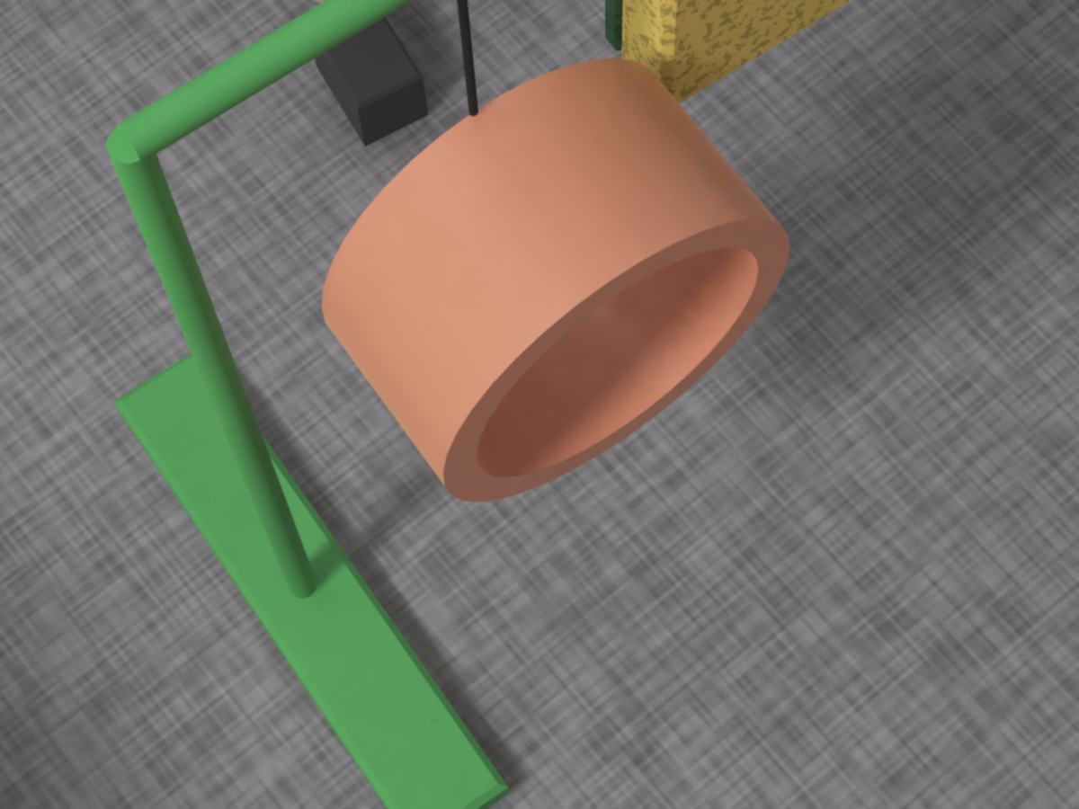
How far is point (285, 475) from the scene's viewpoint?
648mm

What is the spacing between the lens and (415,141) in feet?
2.302

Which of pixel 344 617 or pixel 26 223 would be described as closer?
pixel 344 617

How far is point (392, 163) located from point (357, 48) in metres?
0.037

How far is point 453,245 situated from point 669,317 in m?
0.085

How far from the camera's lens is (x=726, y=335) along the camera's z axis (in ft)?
1.726

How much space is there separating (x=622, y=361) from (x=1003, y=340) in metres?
0.179

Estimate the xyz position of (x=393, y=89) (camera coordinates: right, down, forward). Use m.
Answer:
(-0.044, -0.095, 0.681)

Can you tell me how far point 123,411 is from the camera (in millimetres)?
658

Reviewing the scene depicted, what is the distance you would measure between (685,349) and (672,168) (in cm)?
7.1

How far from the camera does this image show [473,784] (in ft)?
2.009

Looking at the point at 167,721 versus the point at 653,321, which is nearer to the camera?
the point at 653,321

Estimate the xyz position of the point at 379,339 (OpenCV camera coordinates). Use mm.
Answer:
(-34, -14, 481)

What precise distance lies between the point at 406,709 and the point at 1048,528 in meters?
0.191

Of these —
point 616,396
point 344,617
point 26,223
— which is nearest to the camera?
point 616,396

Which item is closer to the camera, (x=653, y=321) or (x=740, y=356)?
(x=653, y=321)

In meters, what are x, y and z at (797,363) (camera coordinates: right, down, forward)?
(0.076, -0.012, 0.670)

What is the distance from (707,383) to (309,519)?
124mm

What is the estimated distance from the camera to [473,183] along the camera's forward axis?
1.525 feet

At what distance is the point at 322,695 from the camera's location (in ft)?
2.043

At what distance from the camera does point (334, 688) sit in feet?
2.045

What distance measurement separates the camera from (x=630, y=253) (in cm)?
45.6

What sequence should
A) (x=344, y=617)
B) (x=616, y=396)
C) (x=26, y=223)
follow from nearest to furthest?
(x=616, y=396), (x=344, y=617), (x=26, y=223)
